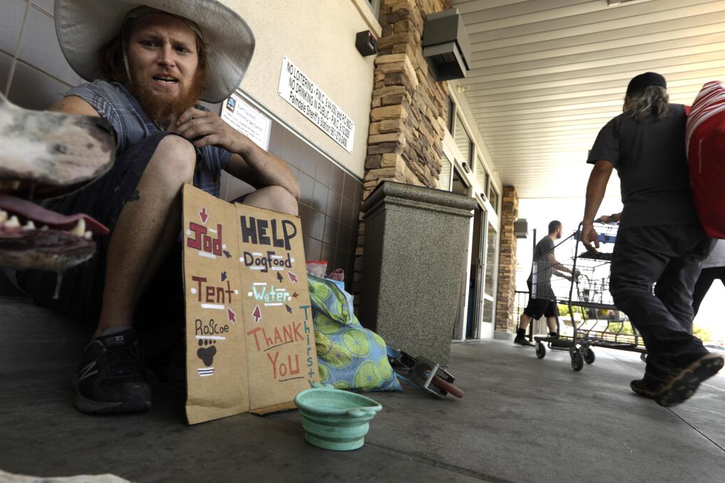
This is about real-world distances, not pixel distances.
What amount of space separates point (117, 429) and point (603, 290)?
4.62 meters

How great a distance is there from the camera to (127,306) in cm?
114

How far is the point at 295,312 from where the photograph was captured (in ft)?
4.54

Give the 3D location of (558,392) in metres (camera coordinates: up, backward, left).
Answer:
(-0.80, -2.15, -1.03)

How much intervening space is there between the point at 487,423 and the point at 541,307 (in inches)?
188

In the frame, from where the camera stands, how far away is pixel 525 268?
12.0 metres

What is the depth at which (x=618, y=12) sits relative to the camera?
4.39 meters

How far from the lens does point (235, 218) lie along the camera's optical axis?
4.24ft

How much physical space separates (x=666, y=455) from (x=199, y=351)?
4.55ft

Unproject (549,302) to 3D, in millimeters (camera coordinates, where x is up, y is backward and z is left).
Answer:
(-841, -5609, -2577)

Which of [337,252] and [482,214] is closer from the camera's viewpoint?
[337,252]

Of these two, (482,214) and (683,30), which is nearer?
(683,30)

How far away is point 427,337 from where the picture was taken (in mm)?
2486

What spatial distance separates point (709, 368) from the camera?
177 cm

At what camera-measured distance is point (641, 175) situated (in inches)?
86.5

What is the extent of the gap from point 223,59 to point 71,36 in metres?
0.50

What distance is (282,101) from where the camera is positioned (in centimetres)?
246

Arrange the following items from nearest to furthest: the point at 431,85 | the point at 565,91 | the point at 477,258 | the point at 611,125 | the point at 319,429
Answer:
the point at 319,429
the point at 611,125
the point at 431,85
the point at 565,91
the point at 477,258

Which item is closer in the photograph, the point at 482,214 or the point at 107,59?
the point at 107,59

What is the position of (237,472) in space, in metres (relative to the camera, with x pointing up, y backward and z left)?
(-0.45, -0.77, 0.24)

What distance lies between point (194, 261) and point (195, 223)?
0.37 feet

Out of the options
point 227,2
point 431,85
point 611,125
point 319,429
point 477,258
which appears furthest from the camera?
point 477,258

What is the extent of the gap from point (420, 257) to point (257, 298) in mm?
1439
